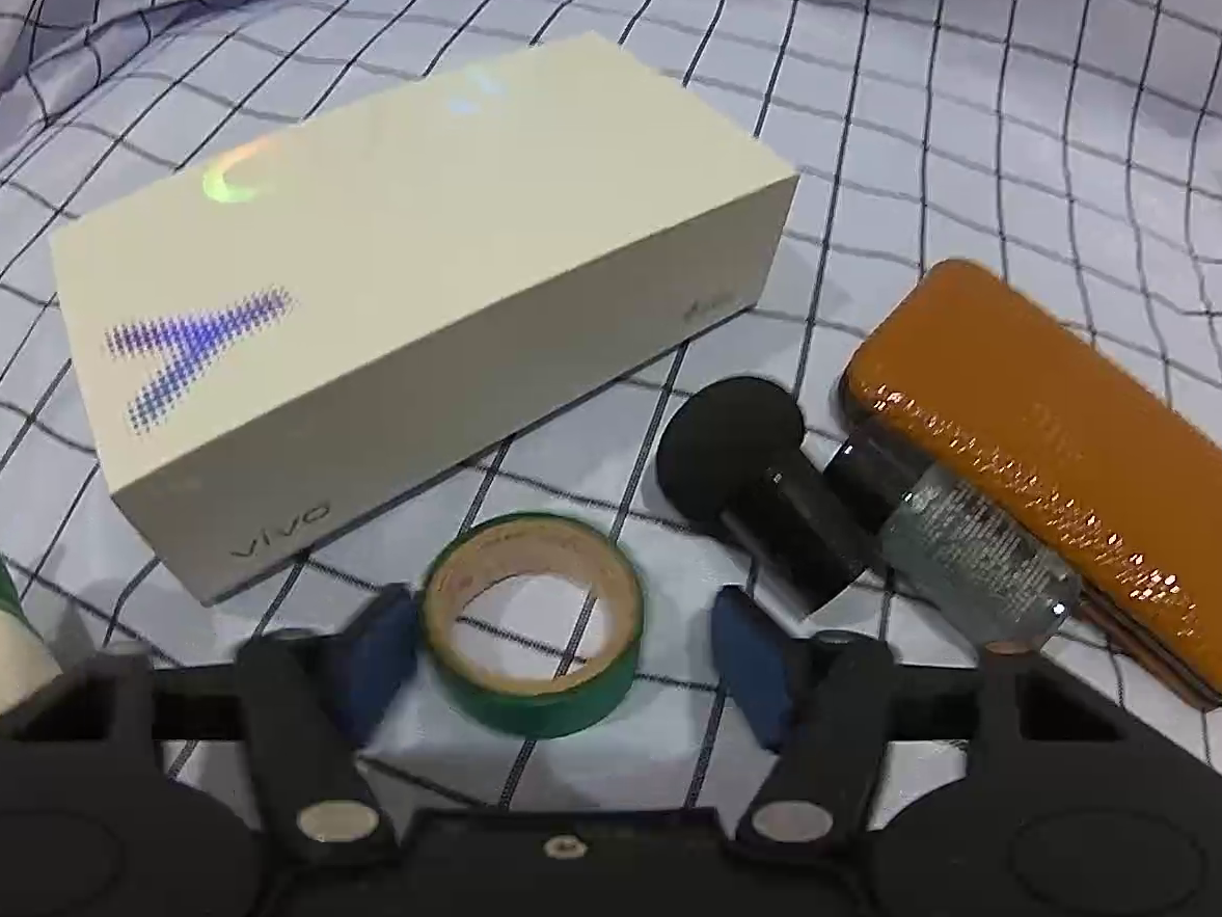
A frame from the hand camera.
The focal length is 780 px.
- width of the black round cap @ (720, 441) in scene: 0.023 m.
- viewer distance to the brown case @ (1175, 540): 0.159 m.
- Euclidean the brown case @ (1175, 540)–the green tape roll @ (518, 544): 0.174 m.
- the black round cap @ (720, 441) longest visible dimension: 0.036 m.
